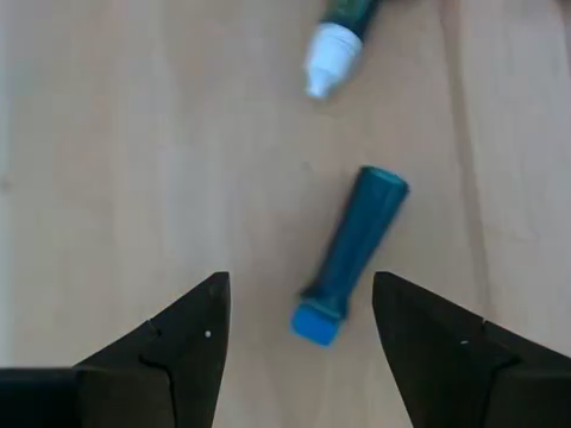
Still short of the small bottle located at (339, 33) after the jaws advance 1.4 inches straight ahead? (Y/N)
Y
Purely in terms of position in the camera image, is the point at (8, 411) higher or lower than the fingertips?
lower
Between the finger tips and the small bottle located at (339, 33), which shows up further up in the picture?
the small bottle located at (339, 33)
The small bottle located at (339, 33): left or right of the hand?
right
